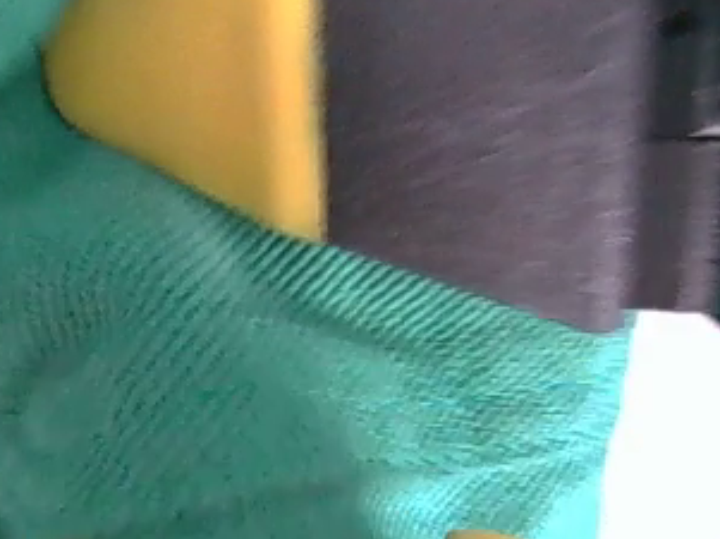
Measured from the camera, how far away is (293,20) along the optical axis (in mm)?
98

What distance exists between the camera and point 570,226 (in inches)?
4.06

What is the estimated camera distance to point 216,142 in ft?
0.330

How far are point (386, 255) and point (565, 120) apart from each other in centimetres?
2.4

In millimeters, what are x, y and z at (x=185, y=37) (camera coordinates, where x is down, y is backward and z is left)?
(-25, -99, 19)

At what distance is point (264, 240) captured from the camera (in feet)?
0.328

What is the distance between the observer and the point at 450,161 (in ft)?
0.337

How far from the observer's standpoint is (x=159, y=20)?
3.90 inches

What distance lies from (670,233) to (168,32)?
0.201 ft

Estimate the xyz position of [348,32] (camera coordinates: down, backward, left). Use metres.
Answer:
(-0.025, -0.100, 0.001)

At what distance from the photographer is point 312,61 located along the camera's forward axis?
10.0cm

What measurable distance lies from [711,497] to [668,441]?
0.104 metres

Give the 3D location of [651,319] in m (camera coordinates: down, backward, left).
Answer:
(0.022, -0.426, -0.128)

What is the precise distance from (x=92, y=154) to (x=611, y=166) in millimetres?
56

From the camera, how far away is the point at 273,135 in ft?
0.327

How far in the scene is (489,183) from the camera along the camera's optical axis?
0.103 meters
